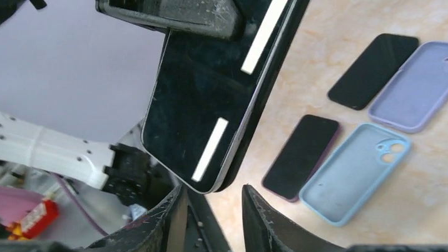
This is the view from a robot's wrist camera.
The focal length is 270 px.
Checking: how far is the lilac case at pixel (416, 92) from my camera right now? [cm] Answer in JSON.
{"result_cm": 38.0}
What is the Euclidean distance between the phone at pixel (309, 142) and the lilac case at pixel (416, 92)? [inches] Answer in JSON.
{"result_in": 6.4}
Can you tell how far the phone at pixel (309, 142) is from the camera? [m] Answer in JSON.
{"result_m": 0.431}
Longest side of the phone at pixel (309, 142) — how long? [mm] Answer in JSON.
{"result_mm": 145}
